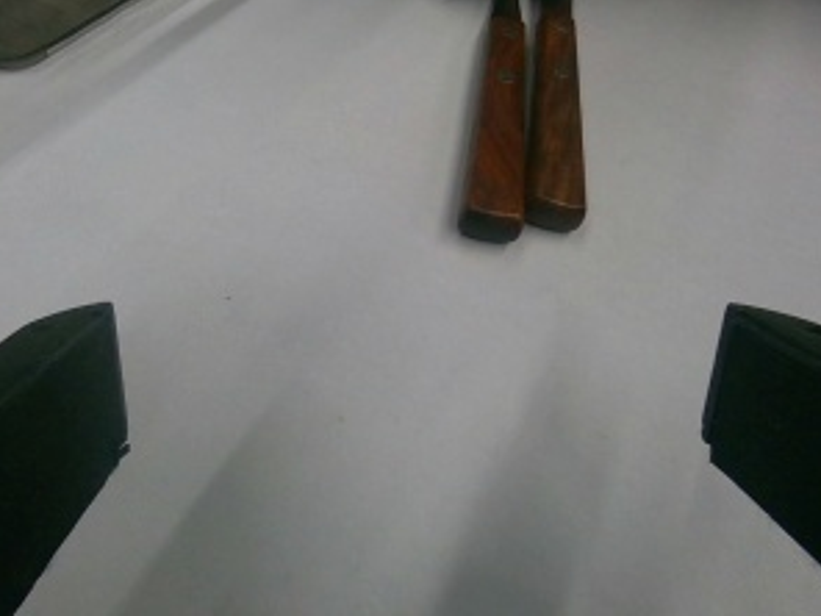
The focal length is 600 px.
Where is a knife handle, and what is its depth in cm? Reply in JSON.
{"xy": [556, 170], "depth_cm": 16.8}
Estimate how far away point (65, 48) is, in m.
0.197
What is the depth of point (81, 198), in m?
0.160
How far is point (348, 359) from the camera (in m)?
0.141
